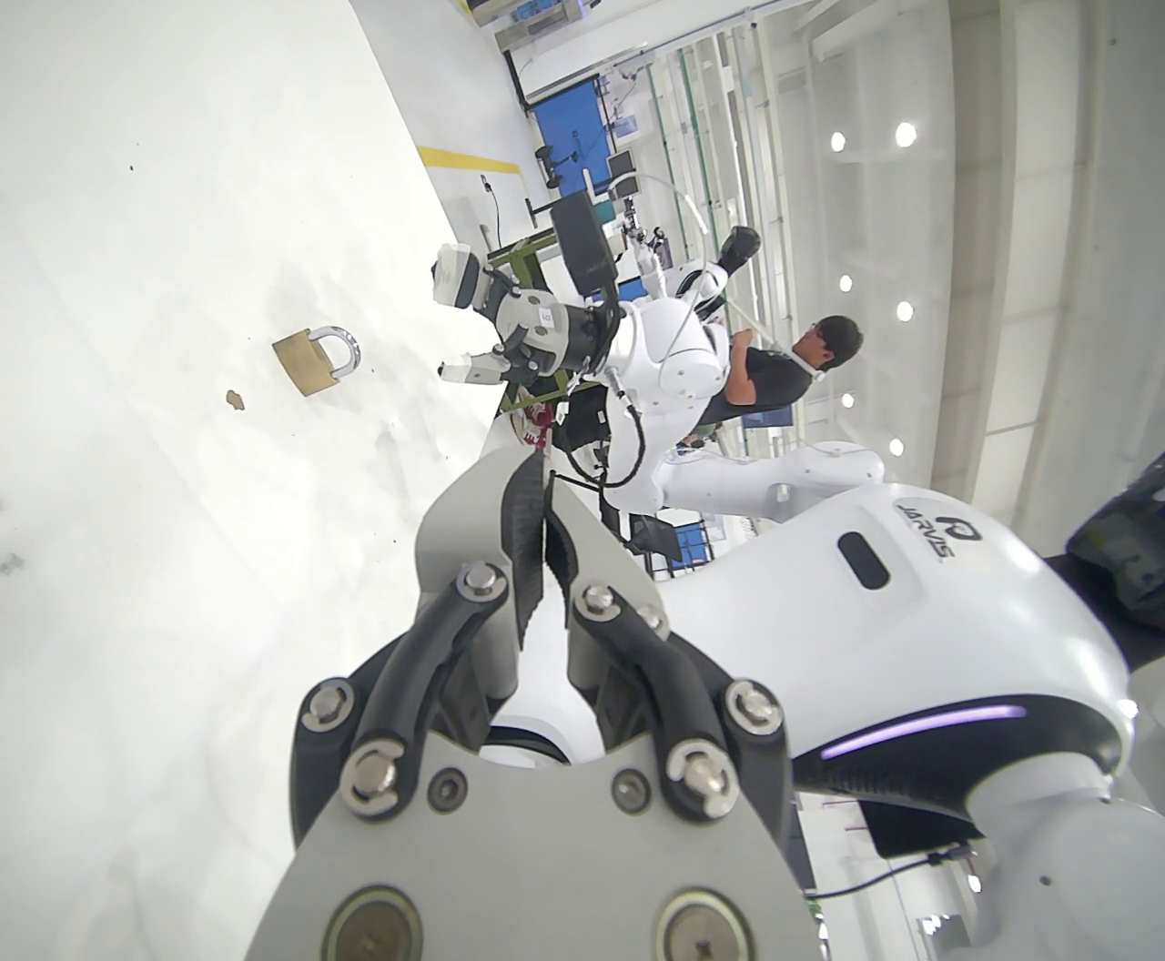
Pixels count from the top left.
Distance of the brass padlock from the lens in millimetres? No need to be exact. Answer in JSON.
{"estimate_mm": 322}

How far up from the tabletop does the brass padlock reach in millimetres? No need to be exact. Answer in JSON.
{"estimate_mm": 30}

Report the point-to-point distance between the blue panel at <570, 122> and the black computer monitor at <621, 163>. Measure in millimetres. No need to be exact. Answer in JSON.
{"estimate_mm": 1157}

